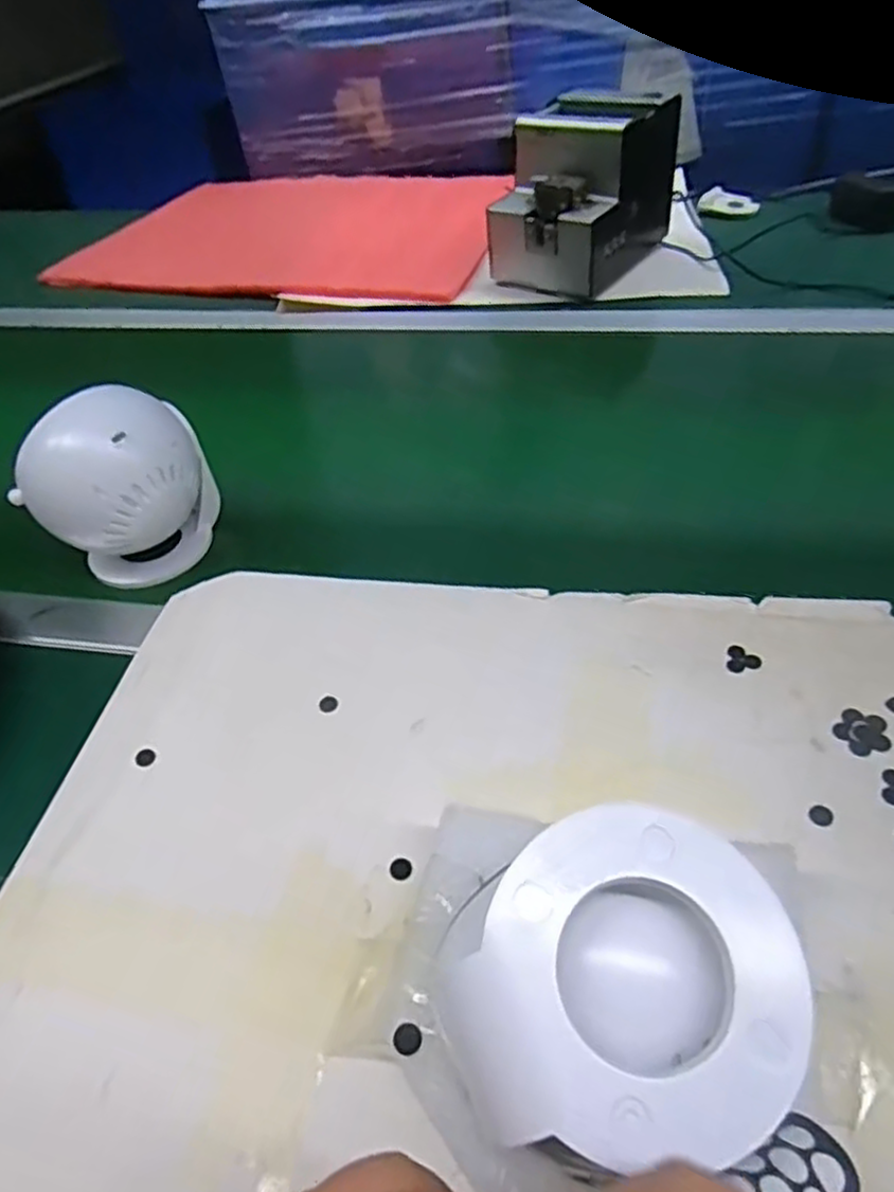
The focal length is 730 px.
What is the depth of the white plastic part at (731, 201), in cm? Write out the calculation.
Edges: (698, 199), (760, 208)
Real span ~ 7.6 cm
Span in the image = sqrt((760 - 698)**2 + (208 - 199)**2) = 63 px
Distance from the camera = focal length * real span / span in the image = 730 * 7.6 / 63 = 88.1 cm
